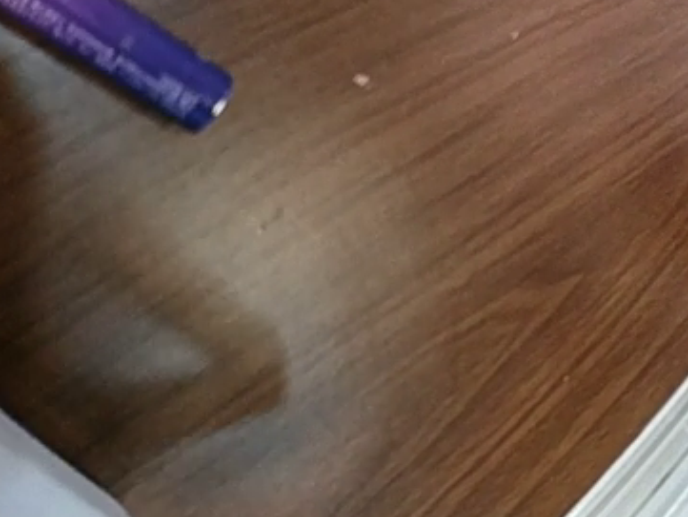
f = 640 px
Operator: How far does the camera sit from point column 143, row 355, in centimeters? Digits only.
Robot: 9.9
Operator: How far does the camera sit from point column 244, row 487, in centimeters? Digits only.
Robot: 11.6
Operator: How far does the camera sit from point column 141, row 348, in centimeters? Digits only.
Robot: 9.8
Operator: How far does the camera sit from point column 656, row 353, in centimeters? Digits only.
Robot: 19.7
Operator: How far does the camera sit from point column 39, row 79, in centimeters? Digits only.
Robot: 8.0
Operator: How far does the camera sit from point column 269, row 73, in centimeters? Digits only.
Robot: 10.0
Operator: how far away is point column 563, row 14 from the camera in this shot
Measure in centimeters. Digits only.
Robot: 13.3
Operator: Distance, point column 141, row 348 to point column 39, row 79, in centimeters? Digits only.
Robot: 4.5
